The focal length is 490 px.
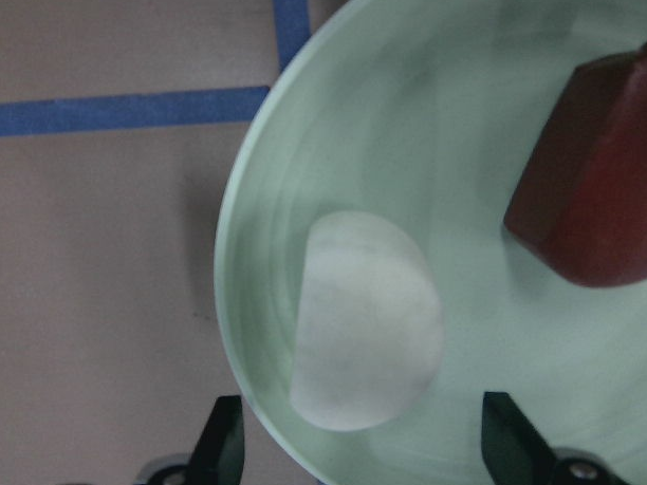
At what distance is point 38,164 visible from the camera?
15.4 cm

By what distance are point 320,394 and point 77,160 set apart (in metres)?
0.104

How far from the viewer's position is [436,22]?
0.423 ft

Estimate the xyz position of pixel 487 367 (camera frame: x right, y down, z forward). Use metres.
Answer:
(0.061, 0.046, 0.181)

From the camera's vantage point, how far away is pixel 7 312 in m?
0.174

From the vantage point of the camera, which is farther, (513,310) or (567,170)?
(513,310)

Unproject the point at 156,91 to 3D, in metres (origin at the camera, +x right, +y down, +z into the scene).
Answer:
(-0.050, -0.045, 0.146)

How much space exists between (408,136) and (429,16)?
0.113ft

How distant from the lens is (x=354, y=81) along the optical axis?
0.134 m

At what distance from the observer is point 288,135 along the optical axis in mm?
134

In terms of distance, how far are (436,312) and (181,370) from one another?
0.104 metres

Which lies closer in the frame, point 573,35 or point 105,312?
point 573,35

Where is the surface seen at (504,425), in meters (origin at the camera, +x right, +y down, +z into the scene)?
(0.049, 0.049, 0.133)

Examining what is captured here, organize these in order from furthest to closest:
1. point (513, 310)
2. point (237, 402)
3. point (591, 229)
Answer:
point (513, 310) > point (237, 402) > point (591, 229)

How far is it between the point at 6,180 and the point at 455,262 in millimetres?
148

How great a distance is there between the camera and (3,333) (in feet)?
0.583

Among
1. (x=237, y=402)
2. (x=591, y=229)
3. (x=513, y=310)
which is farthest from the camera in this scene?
(x=513, y=310)

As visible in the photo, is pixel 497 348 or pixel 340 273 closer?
pixel 340 273

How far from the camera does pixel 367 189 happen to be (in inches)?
6.08

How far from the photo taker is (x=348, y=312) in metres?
0.130

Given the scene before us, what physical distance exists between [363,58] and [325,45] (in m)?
0.015

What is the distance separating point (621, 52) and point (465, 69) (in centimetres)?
4.3

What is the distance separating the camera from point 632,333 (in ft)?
0.581
